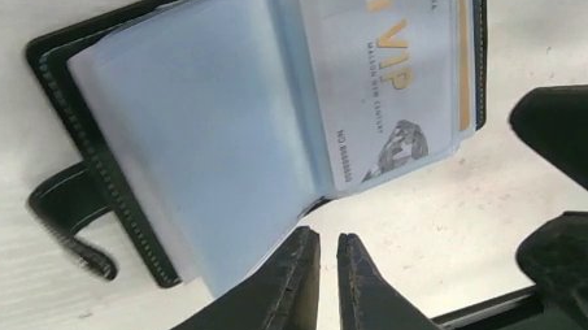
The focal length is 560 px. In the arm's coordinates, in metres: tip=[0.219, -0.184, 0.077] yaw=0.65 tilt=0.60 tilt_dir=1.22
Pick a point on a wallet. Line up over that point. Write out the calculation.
Wallet: pixel (270, 87)
Where the gripper would land: (246, 145)
Error right in the image ≈ 0.012 m
Error up in the image ≈ 0.016 m
Image right, in the arm's axes = (cos(yaw), sin(yaw)) = (cos(0.65), sin(0.65)) = (0.796, 0.605)
Image up, in the arm's axes = (-sin(yaw), cos(yaw)) = (-0.605, 0.796)
Move = error right × image right + error up × image up = 0.012 × (0.796, 0.605) + 0.016 × (-0.605, 0.796) = (0.000, 0.020) m
Target = tip + move = (0.219, -0.184) + (0.000, 0.020) = (0.219, -0.164) m
Length of the move = √(0.000² + 0.020²) = 0.02000 m
Lined up before the move (within 0.02 m)? 0.02000 ≥ 0.02, so no
